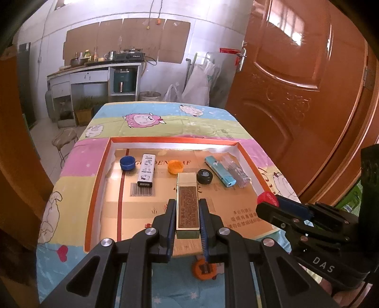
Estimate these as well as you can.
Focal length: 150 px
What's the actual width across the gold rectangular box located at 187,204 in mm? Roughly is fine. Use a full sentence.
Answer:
The real-world width of the gold rectangular box located at 187,204 is close to 17 millimeters.
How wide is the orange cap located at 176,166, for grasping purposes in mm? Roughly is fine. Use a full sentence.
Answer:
The physical width of the orange cap located at 176,166 comes out to 30 millimeters.
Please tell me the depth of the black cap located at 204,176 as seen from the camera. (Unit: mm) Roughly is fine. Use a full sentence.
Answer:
The black cap located at 204,176 sits 259 millimeters from the camera.
